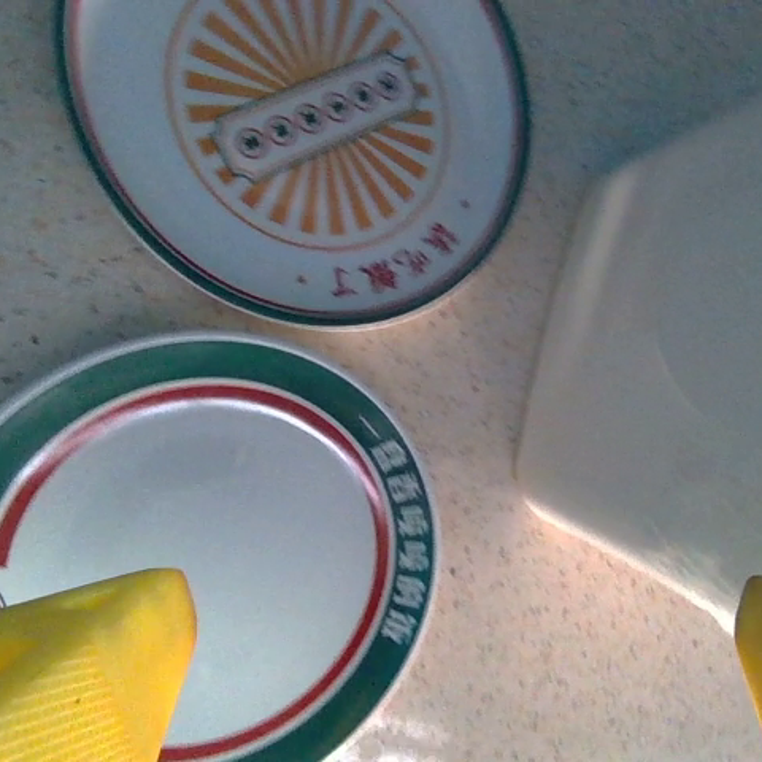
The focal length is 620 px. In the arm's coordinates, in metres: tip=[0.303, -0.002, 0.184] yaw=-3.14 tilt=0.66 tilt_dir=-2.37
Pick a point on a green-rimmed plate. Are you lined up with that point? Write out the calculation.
Green-rimmed plate: at (226, 459)
Going straight down, the gripper lands at: (256, 457)
Error right in the picture ≈ -0.011 m
Error up in the picture ≈ 0.000 m
Picture right, in the arm's axes = (cos(yaw), sin(yaw)) = (cos(-3.14), sin(-3.14)) = (-1.000, -0.002)
Picture up, in the arm's axes = (-sin(yaw), cos(yaw)) = (0.002, -1.000)
Move = error right × picture right + error up × picture up = -0.011 × (-1.000, -0.002) + 0.000 × (0.002, -1.000) = (0.011, 0.000) m
New position = tip + move = (0.303, -0.002) + (0.011, 0.000) = (0.314, -0.002) m
Distance to move = √(0.011² + 0.000²) = 0.011 m
Lined up (within 0.02 m)? 0.011 < 0.02, so yes
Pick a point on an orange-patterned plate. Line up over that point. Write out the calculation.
Orange-patterned plate: at (315, 157)
Going straight down, the gripper lands at: (256, 457)
Error right in the picture ≈ 0.022 m
Error up in the picture ≈ 0.118 m
Picture right, in the arm's axes = (cos(yaw), sin(yaw)) = (cos(-3.14), sin(-3.14)) = (-1.000, -0.002)
Picture up, in the arm's axes = (-sin(yaw), cos(yaw)) = (0.002, -1.000)
Move = error right × picture right + error up × picture up = 0.022 × (-1.000, -0.002) + 0.118 × (0.002, -1.000) = (-0.022, -0.118) m
New position = tip + move = (0.303, -0.002) + (-0.022, -0.118) = (0.281, -0.120) m
Distance to move = √((-0.022)² + (-0.118)²) = 0.120 m
Already lined up (within 0.02 m)? 0.120 ≥ 0.02, so no
